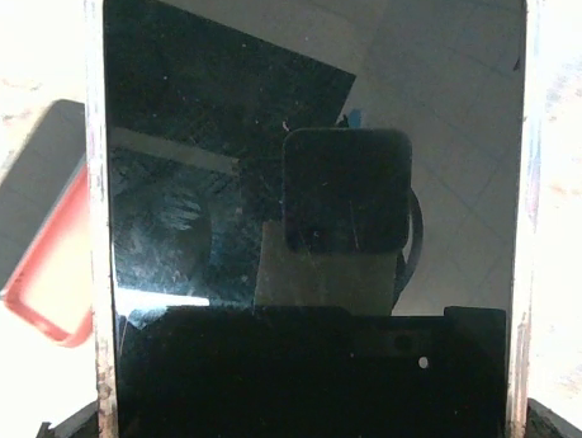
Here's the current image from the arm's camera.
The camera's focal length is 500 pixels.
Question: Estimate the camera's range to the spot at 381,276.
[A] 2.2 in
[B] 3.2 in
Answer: B

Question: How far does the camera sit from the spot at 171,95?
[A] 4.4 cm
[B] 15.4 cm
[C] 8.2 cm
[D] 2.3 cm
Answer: C

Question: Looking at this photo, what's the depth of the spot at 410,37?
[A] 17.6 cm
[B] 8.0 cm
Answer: B

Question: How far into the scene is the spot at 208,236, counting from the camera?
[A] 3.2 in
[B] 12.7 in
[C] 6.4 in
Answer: A

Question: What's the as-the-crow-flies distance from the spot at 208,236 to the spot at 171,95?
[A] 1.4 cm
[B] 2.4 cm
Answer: B

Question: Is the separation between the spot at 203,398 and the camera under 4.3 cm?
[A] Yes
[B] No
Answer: B

